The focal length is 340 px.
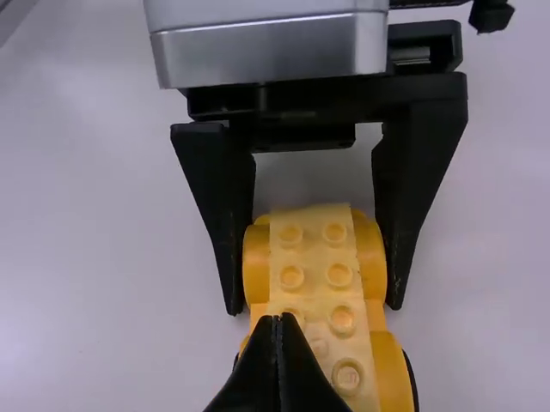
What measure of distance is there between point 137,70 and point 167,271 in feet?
0.57

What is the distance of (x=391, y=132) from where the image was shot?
5.03 inches

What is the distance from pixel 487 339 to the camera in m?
0.14

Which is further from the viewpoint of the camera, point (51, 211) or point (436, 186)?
point (51, 211)

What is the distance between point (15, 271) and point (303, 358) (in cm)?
17.5

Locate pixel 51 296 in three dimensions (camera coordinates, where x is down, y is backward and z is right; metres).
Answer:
(0.042, -0.163, -0.110)

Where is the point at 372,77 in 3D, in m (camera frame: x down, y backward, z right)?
(-0.044, -0.110, 0.032)

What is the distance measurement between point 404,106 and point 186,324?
125 millimetres

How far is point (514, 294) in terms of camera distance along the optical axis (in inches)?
5.69

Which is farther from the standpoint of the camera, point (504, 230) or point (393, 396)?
point (504, 230)

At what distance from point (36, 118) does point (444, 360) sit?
0.949 feet

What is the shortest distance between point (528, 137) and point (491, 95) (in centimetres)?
3.8

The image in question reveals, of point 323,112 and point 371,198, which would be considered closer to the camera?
point 323,112

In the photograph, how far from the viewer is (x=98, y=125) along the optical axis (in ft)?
0.75

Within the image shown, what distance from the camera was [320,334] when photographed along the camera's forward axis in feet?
0.35

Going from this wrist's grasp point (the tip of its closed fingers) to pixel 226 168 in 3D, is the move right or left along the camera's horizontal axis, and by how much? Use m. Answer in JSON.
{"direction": "left", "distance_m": 0.019}

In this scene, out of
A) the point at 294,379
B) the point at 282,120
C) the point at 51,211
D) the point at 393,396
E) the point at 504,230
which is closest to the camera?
the point at 294,379

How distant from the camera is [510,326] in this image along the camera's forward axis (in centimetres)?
13.8

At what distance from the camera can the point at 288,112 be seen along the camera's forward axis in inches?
4.67

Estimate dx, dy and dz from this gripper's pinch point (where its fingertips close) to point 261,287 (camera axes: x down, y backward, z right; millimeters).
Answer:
(-6, -33, -6)

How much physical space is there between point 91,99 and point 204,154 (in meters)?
0.18

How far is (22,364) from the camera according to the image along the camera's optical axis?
0.15m

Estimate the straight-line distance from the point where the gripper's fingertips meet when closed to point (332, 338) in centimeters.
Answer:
2.1

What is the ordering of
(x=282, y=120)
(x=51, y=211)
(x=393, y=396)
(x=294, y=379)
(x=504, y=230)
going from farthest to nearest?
(x=51, y=211)
(x=504, y=230)
(x=282, y=120)
(x=393, y=396)
(x=294, y=379)

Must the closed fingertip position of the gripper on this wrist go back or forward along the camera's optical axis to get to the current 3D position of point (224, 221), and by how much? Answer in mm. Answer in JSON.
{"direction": "forward", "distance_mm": 33}

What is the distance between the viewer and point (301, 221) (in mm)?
131

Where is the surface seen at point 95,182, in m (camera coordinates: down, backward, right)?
(-0.017, -0.200, -0.108)
